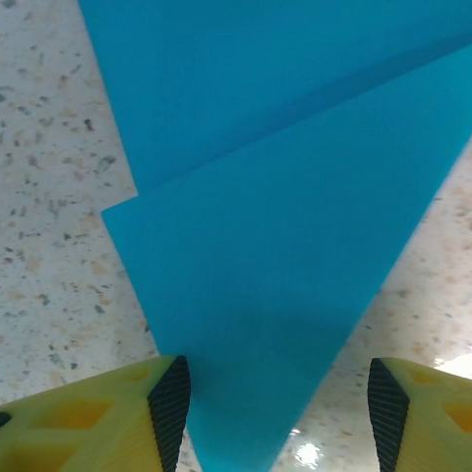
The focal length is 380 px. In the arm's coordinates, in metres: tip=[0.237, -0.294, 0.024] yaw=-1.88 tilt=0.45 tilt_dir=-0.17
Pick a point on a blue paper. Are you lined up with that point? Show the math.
Blue paper: pixel (258, 256)
Going straight down, the gripper lands at: (280, 358)
Gap right in the picture ≈ -0.007 m
Gap up in the picture ≈ 0.028 m
Picture right, in the arm's axes = (cos(yaw), sin(yaw)) = (cos(-1.88), sin(-1.88)) = (-0.304, -0.953)
Picture up, in the arm's axes = (-sin(yaw), cos(yaw)) = (0.953, -0.304)
Move = gap right × picture right + gap up × picture up = -0.007 × (-0.304, -0.953) + 0.028 × (0.953, -0.304) = (0.029, -0.002) m
Target = tip + move = (0.237, -0.294) + (0.029, -0.002) = (0.266, -0.296) m
Distance to move = √(0.029² + (-0.002)²) = 0.029 m
Lined up (within 0.02 m)? 0.029 ≥ 0.02, so no
